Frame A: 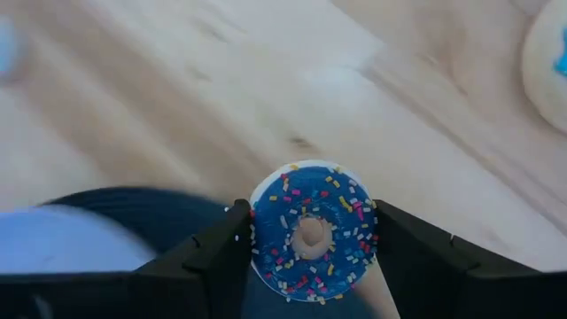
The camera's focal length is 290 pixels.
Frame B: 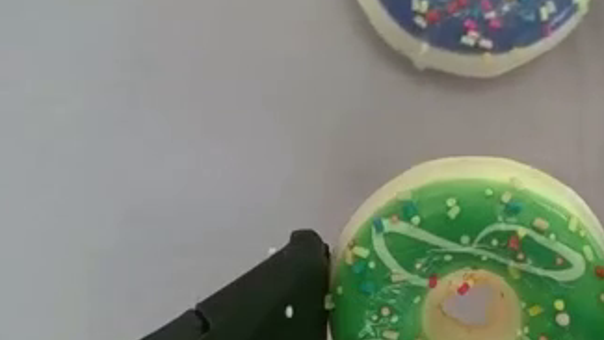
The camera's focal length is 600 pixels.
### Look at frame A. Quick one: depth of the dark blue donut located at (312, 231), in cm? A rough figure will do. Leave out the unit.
9

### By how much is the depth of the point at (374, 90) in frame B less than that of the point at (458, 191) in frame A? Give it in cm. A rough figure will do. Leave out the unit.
4

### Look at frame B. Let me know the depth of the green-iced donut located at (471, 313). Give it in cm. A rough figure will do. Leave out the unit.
8

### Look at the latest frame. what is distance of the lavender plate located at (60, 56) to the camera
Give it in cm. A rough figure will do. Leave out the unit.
12

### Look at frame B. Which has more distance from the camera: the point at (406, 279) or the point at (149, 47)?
point at (149, 47)

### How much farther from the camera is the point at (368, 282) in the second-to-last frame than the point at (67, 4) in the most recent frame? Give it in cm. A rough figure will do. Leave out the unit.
5

